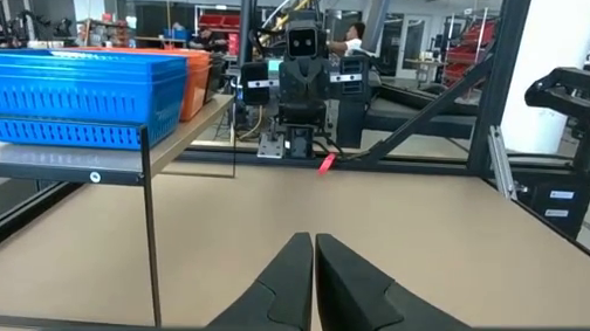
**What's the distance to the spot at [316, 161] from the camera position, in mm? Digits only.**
655

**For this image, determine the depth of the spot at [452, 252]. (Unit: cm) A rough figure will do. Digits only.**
44

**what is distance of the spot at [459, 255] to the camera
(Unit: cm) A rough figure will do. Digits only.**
44

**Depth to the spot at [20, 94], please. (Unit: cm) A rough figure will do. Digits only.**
30

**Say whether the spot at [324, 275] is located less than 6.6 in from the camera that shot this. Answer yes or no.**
Yes

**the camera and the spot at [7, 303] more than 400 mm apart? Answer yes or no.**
No

